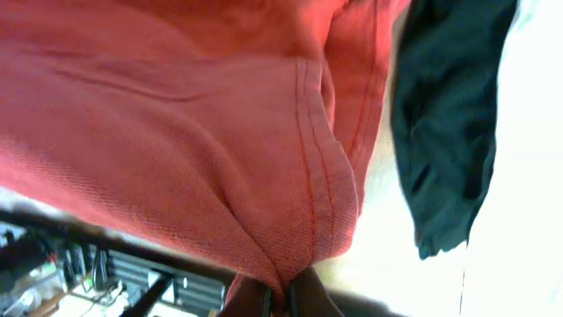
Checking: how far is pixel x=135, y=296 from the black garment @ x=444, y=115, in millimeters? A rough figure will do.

531

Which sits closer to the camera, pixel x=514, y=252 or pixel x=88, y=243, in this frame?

pixel x=514, y=252

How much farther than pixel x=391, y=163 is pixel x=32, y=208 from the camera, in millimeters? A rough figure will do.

186

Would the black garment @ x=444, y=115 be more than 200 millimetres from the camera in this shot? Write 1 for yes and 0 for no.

1

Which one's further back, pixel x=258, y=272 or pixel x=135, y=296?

pixel x=135, y=296

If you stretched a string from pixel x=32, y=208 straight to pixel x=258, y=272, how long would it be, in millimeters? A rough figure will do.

622

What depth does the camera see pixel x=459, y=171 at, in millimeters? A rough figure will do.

292

